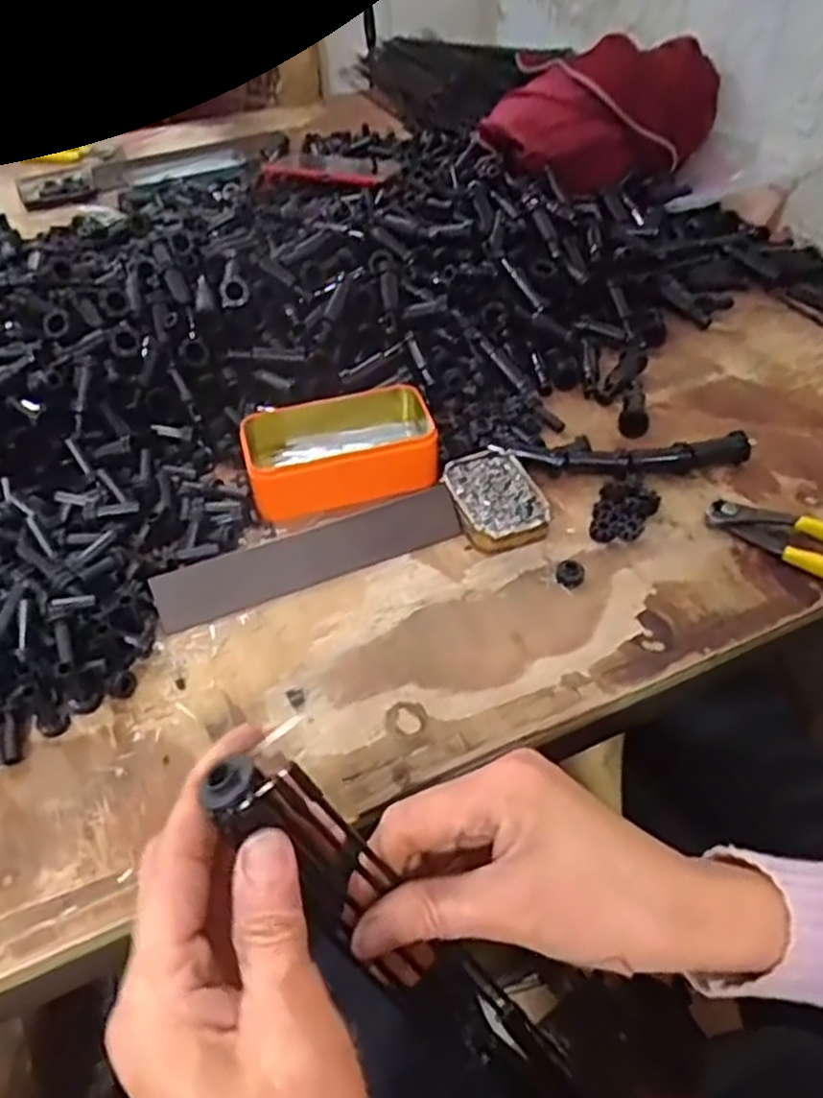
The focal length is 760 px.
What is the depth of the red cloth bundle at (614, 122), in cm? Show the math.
Edges: (480, 137), (720, 84)
Real span: about 26.5 cm
Span in the image = sqrt((720 - 480)^2 + (137 - 84)^2) = 246 px
Depth = focal length * real span / span in the image = 760 * 26.5 / 246 = 81.9 cm
